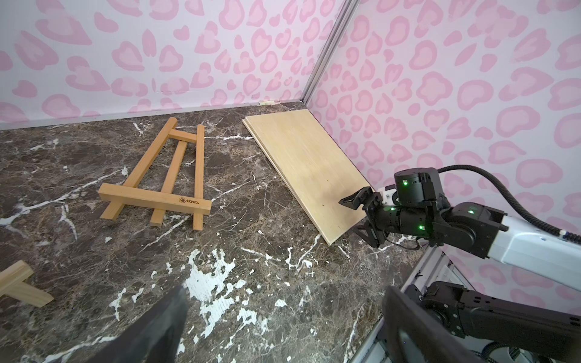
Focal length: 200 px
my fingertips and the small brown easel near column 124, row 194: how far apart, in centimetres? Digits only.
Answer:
40
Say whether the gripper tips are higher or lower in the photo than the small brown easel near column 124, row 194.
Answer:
lower
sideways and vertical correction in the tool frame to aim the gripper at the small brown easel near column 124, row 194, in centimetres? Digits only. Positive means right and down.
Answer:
[-29, 10]
